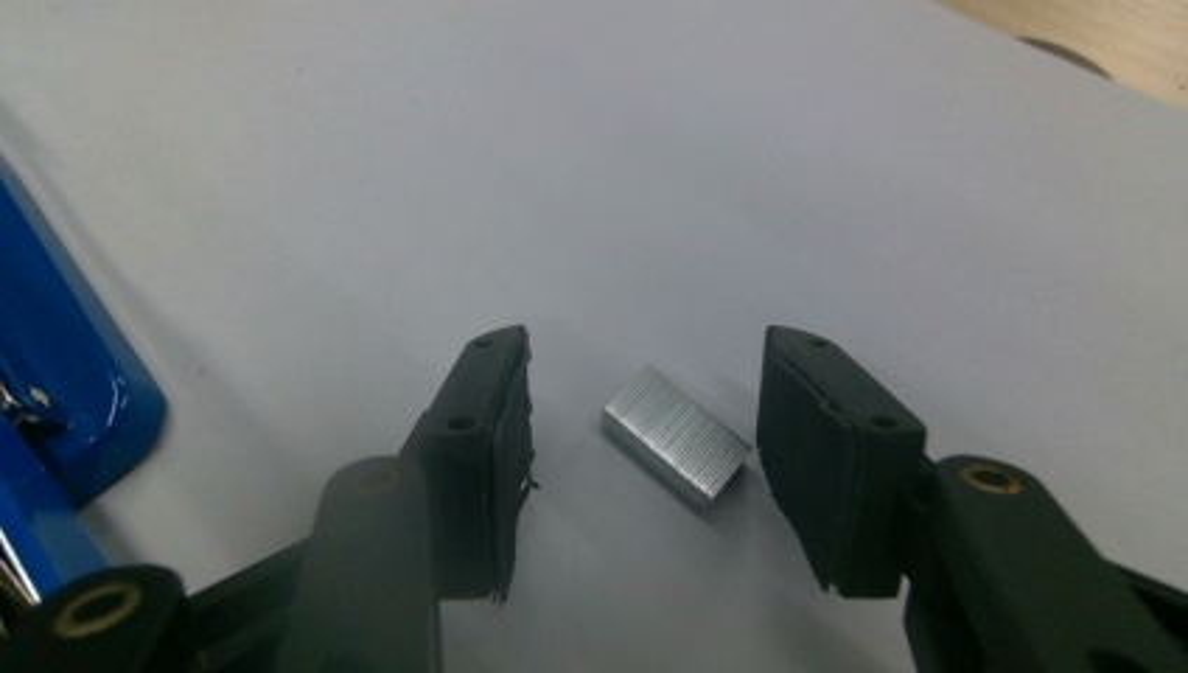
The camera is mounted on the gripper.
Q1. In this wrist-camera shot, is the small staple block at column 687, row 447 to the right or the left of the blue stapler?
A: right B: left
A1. A

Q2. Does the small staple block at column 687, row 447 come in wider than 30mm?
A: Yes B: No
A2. B

